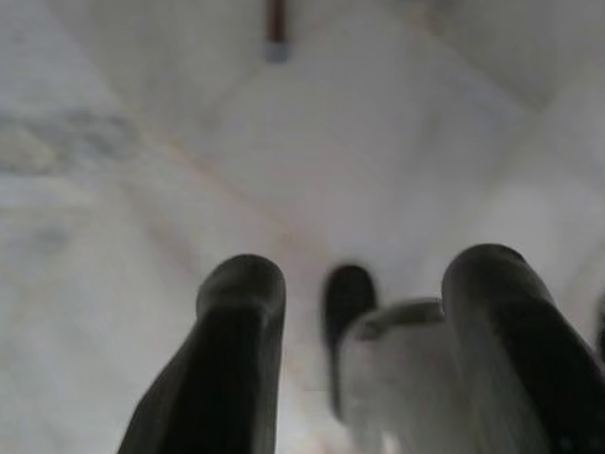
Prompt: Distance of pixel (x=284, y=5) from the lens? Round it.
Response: About 21 in

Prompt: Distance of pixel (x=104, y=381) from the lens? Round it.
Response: About 24 in

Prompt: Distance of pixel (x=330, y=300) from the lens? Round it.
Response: About 23 in

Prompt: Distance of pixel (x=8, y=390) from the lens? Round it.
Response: About 24 in

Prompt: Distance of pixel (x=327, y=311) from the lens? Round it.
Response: About 23 in

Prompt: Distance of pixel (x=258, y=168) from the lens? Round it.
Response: About 23 in

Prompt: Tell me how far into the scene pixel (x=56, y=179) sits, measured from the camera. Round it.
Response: About 24 in

